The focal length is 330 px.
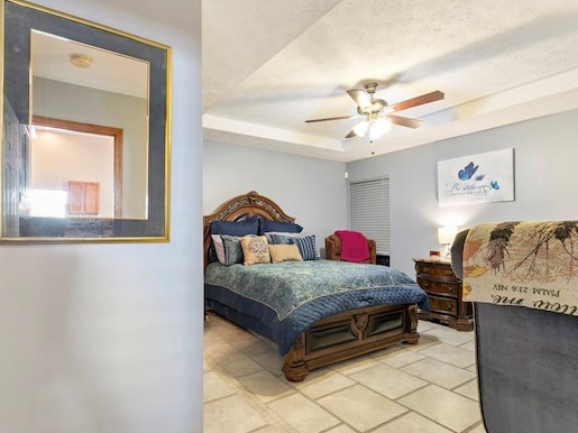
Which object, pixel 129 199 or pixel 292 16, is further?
pixel 292 16

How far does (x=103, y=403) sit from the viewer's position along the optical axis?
1.42 meters

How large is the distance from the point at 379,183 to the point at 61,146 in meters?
4.96

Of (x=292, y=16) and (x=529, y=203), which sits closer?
(x=292, y=16)

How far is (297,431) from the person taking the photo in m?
1.91

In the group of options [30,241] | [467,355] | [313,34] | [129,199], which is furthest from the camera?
[467,355]

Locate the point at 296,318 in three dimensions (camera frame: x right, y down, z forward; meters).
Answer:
(0.06, 0.77, 2.52)

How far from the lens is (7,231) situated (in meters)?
1.24

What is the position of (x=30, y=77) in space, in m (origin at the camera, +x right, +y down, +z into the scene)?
(-1.03, -0.55, 1.29)

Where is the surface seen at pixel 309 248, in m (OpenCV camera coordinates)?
(0.28, 0.45, 4.61)

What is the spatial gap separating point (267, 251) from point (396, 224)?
2.36 meters

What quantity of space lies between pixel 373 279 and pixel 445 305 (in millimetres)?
1437

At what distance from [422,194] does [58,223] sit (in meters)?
4.67

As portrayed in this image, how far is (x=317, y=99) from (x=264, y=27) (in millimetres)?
1753

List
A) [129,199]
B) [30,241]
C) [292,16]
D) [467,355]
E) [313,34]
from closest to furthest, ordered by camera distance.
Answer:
[30,241] < [129,199] < [292,16] < [313,34] < [467,355]

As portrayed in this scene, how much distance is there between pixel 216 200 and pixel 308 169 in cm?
183

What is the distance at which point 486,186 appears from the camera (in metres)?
4.18

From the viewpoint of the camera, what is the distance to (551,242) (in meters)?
0.98

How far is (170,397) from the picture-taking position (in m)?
1.58

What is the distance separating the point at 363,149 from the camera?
5282 millimetres

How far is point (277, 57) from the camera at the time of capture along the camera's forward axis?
2769 millimetres

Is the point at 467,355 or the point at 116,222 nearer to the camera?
the point at 116,222

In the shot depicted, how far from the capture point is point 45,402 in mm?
1300
